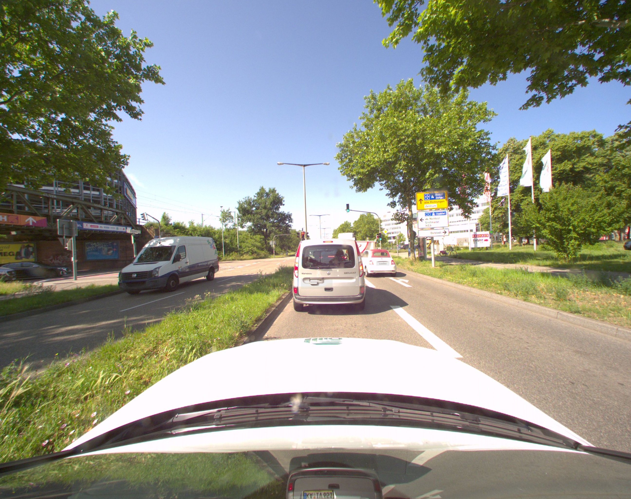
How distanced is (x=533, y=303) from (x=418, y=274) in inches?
279

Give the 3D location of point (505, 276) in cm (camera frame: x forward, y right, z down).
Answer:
(968, 759, 114)

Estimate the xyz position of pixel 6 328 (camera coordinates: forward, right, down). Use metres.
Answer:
(5.92, -7.86, 1.99)

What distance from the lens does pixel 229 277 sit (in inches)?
602

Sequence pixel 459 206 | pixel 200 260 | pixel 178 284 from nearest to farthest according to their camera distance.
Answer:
pixel 178 284 < pixel 200 260 < pixel 459 206

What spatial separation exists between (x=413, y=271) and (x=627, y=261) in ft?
37.4

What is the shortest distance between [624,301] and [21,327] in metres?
14.3

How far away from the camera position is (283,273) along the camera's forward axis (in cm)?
1300

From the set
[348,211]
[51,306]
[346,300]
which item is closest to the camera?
[346,300]

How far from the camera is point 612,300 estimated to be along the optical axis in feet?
17.5

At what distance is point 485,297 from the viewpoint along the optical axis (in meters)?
6.96

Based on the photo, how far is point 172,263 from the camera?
10930mm

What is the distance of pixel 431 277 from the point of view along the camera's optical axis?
36.3 ft

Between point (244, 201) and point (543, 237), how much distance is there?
238 ft

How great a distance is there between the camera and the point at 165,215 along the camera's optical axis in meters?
42.2

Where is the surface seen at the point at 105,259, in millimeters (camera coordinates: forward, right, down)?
(34863, -31617, 1589)

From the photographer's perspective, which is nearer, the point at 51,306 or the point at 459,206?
the point at 51,306

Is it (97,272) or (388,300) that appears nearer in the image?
(388,300)

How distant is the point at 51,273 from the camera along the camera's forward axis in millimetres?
22111

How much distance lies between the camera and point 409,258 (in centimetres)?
1925

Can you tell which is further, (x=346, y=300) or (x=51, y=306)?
(x=51, y=306)

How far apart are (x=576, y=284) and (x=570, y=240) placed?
36.8 feet

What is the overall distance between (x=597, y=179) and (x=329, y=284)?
24907mm
